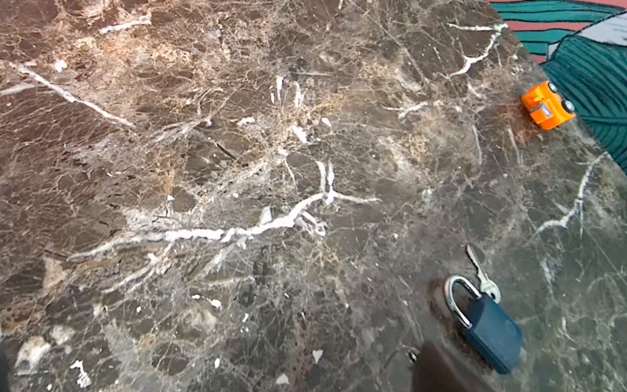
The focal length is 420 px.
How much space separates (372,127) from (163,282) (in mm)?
221

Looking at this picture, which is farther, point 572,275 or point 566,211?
point 566,211

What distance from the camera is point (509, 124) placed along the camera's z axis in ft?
1.630

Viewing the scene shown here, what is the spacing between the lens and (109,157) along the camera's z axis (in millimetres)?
241

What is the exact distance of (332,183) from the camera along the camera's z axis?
1.101 feet

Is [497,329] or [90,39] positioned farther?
[497,329]

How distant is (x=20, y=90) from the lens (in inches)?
8.64

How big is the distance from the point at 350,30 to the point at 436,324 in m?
0.248

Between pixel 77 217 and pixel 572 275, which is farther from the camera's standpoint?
pixel 572 275

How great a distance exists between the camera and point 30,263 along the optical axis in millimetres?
200

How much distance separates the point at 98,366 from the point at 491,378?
0.269 metres

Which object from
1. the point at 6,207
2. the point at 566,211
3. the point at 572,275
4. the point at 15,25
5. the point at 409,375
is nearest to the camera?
the point at 6,207

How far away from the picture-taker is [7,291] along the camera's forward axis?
0.625 ft

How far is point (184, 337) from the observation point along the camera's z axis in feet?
0.777

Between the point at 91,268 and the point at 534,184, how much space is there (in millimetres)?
420

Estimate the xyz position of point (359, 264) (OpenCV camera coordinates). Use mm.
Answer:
(27, 42, 324)

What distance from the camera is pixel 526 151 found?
492 mm

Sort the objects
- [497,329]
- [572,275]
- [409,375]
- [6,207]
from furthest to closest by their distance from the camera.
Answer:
1. [572,275]
2. [497,329]
3. [409,375]
4. [6,207]

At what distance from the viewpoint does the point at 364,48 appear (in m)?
0.418

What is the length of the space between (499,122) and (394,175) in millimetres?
174

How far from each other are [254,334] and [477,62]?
0.394 m

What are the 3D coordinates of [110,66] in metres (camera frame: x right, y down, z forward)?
(-0.139, -0.083, 0.259)

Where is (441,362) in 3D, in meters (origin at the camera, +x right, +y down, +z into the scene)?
(0.023, 0.030, 0.099)
